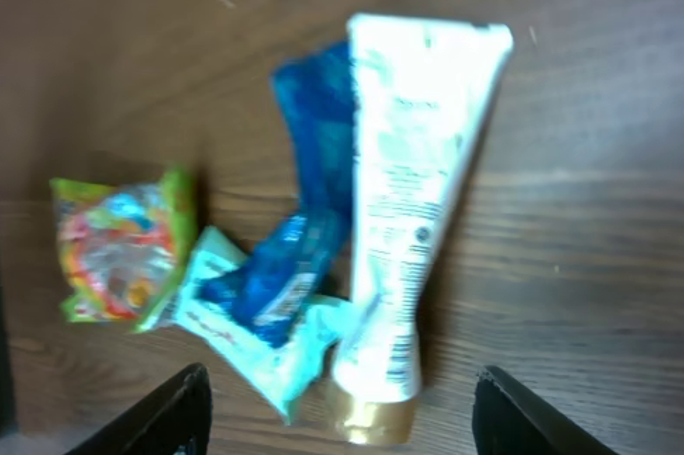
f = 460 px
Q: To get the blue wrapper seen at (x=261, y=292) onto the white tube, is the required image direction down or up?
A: up
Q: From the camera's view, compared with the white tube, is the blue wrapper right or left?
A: left
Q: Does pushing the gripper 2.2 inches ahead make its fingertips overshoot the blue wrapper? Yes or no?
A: No
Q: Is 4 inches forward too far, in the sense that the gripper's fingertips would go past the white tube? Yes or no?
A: No
